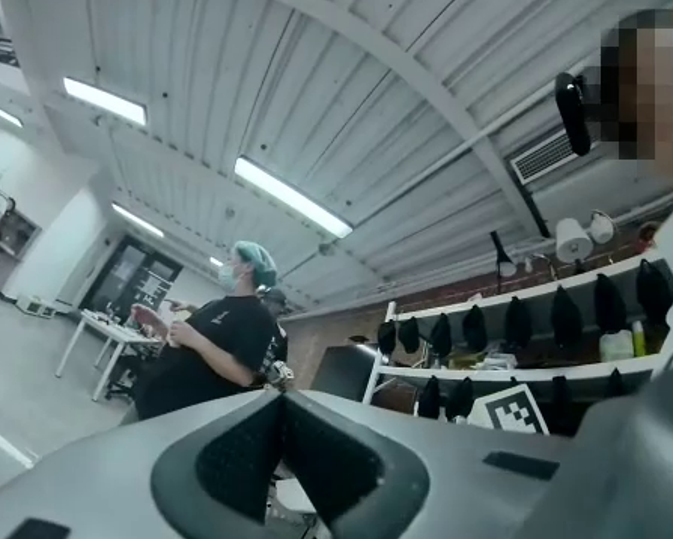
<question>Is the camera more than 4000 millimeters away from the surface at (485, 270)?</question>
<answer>No</answer>
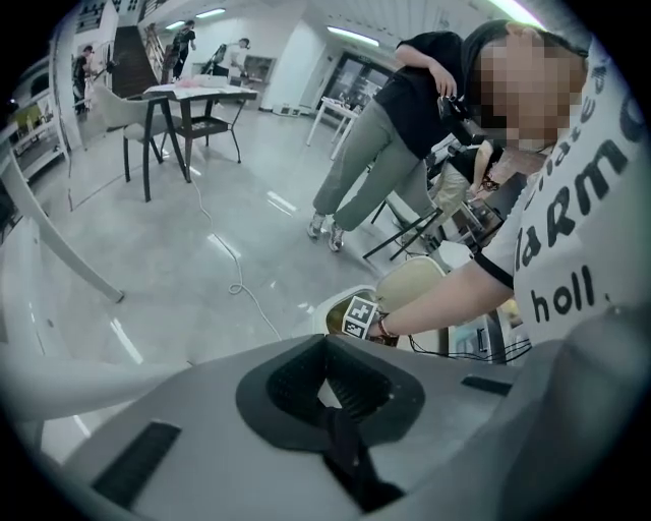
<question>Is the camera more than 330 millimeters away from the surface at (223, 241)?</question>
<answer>Yes</answer>
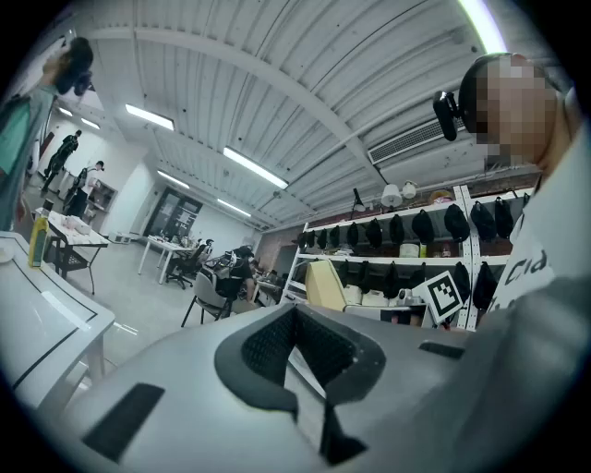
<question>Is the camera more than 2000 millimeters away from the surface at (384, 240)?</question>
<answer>No</answer>
